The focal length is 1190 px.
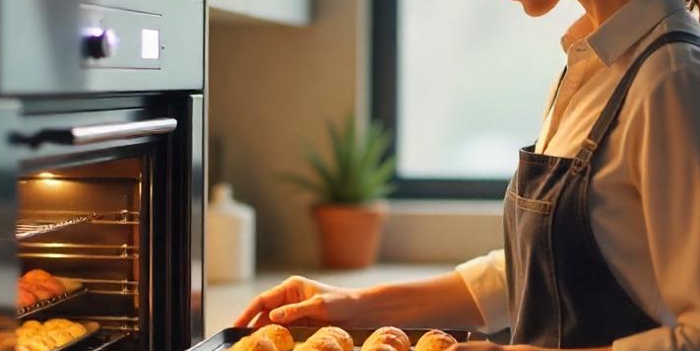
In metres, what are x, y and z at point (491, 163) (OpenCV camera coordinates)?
(0.37, -0.03, 3.14)

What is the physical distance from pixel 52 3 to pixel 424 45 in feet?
6.51

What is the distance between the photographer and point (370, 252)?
2.94 m

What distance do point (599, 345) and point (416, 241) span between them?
171 centimetres

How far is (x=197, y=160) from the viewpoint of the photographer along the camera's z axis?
1698 mm

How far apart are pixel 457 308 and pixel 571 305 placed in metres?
0.35

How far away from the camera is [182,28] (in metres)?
1.67

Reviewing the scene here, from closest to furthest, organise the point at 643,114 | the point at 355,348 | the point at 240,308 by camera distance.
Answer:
the point at 643,114
the point at 355,348
the point at 240,308

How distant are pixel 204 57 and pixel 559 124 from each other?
551 mm

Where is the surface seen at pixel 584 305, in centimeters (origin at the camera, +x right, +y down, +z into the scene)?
(27, 15, 135)

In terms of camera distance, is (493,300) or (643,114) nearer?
(643,114)

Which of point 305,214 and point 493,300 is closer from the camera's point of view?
point 493,300

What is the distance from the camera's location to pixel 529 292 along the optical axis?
141 centimetres

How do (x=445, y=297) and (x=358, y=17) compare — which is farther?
(x=358, y=17)

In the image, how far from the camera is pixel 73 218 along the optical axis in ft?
5.22

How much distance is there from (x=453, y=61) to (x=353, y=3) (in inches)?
12.4

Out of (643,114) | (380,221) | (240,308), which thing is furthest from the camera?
(380,221)

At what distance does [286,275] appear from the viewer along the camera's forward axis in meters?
2.87

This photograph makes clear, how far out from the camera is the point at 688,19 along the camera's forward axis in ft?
4.41

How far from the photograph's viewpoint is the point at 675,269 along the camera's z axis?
3.92 feet

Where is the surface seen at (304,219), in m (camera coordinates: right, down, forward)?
(-0.12, 0.11, 3.09)

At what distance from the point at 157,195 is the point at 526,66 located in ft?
5.40

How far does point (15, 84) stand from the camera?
1.17 metres
